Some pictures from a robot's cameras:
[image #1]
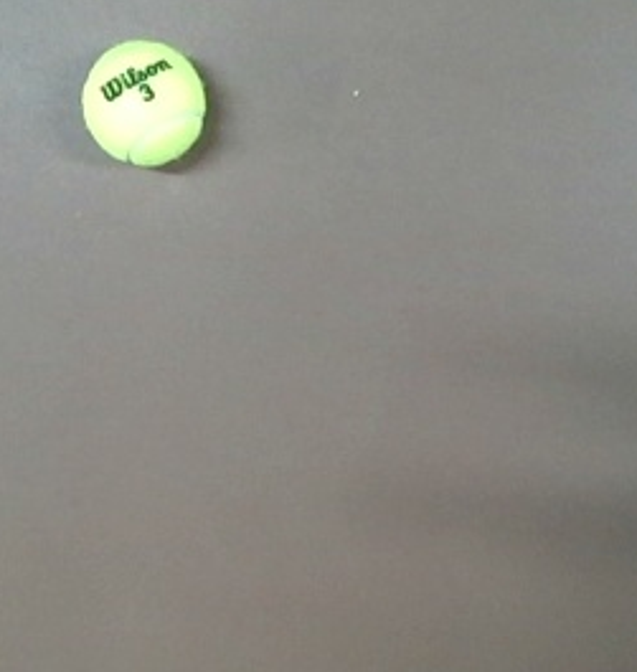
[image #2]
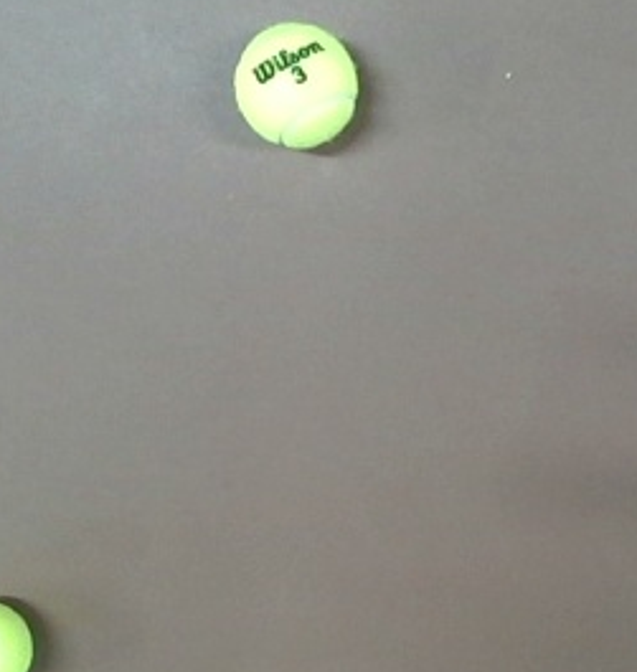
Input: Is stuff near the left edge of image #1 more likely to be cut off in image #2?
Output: No.
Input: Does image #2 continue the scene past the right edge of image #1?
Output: No.
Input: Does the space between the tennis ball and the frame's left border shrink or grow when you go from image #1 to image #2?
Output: Grow.
